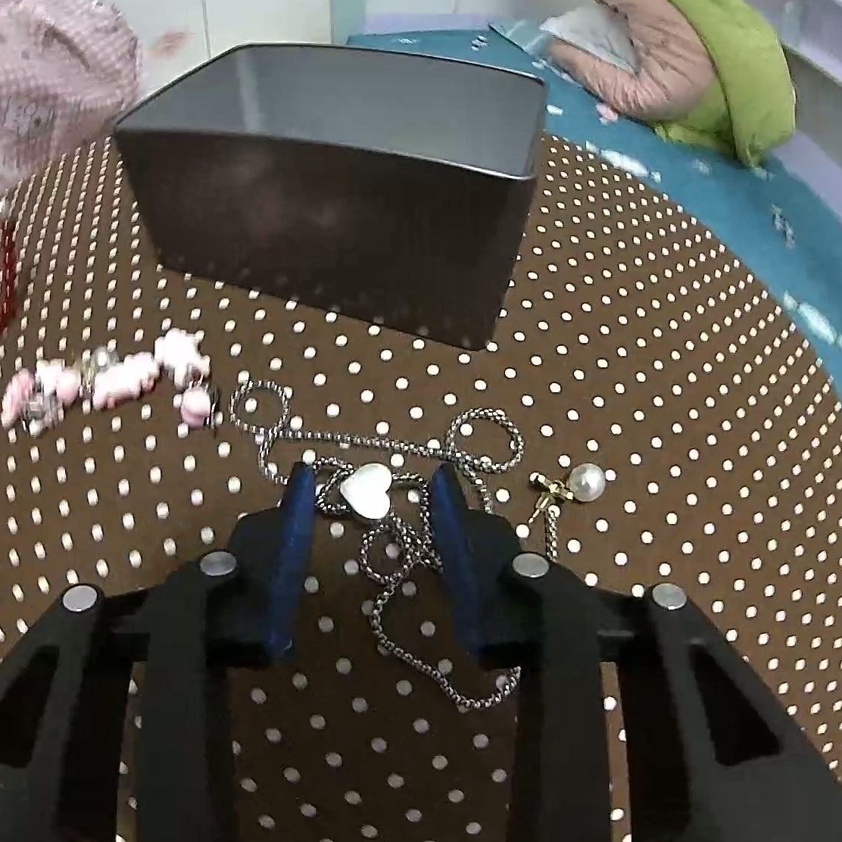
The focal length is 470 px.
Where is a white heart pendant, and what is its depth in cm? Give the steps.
Position in the image: (365, 488)
Edge pixels: (356, 469), (388, 512)
Size in the image = sqrt((388 - 356)^2 + (512 - 469)^2) = 54 px
Actual size ≈ 1.5 cm
Depth = focal length * actual size / size in the image = 470 * 1.5 / 54 = 13.1 cm
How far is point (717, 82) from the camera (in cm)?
72.1
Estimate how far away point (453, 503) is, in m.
0.096
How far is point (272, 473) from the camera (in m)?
0.133
